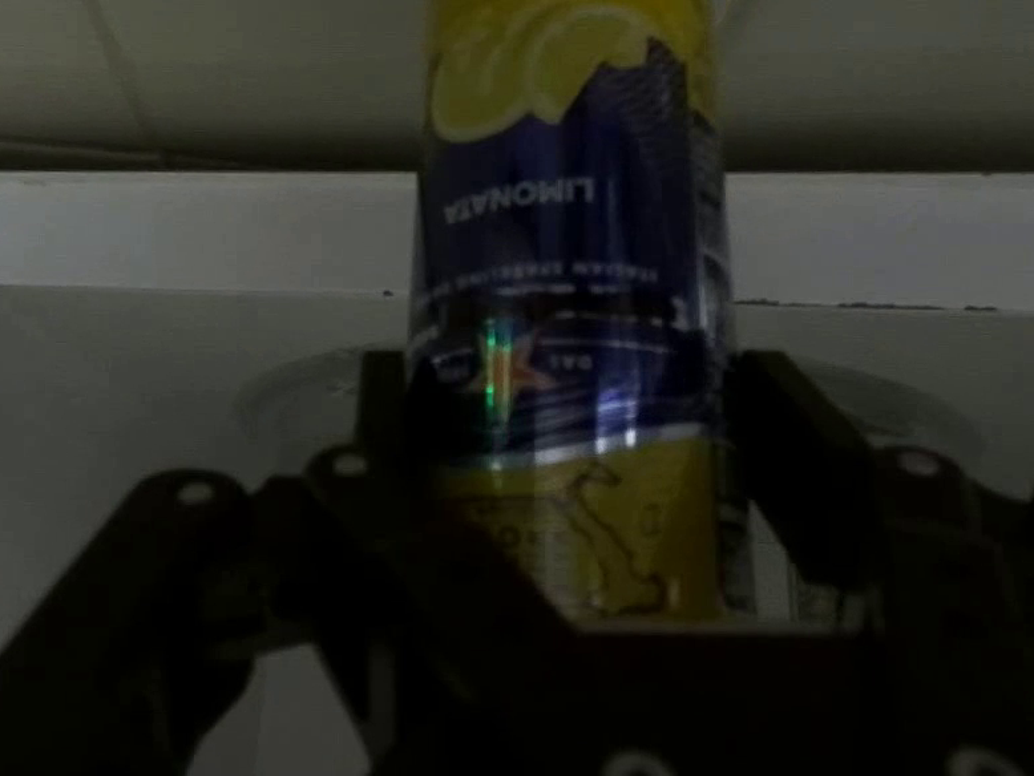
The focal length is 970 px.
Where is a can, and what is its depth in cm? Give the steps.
Location: (572, 235)
Edge pixels: (415, 268), (725, 247)
Apparent size = √((725 − 415)² + (268 − 247)²) = 311 px
Real size ≈ 5.1 cm
Distance = focal length × real size / apparent size = 970 × 5.1 / 311 = 15.9 cm
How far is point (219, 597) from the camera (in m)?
0.11
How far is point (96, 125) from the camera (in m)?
0.30
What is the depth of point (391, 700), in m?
0.10
